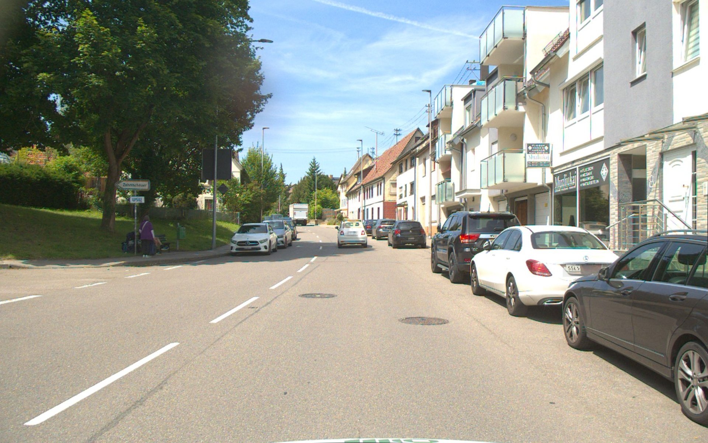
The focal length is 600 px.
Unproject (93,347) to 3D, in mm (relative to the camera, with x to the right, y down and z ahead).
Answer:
(-3201, 1480, 7170)

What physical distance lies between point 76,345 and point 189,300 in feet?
13.8

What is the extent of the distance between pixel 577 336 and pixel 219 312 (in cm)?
570

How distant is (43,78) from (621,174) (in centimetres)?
1804

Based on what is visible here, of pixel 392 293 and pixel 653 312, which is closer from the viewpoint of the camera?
pixel 653 312

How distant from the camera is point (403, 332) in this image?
8.43 metres

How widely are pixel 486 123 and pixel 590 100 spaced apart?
9.42m

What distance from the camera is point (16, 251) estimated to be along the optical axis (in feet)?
68.4

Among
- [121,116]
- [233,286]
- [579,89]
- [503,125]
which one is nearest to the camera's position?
[233,286]

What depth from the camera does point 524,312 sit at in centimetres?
974

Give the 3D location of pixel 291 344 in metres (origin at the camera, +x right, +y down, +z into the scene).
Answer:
(-0.86, 1.52, 7.47)

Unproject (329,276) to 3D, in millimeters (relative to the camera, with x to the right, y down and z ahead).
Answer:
(-880, 1597, 17060)

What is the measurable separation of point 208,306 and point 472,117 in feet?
83.5

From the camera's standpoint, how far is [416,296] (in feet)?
41.7

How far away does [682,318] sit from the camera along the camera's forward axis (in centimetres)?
493

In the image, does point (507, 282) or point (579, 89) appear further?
point (579, 89)

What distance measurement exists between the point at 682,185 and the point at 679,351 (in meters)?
8.82

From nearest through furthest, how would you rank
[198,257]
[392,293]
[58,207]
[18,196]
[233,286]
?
1. [392,293]
2. [233,286]
3. [198,257]
4. [18,196]
5. [58,207]

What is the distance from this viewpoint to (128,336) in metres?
7.92

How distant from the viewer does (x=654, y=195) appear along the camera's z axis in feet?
44.7

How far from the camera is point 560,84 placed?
64.7 feet

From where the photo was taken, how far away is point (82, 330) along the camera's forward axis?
829cm
